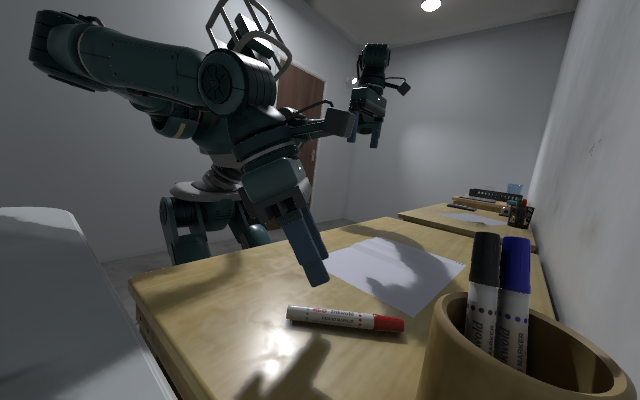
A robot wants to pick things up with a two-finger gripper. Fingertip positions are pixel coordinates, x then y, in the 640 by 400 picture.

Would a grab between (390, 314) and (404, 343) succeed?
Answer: No

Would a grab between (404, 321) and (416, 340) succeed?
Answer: No

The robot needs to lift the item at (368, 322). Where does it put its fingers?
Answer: [[373, 311], [374, 345]]

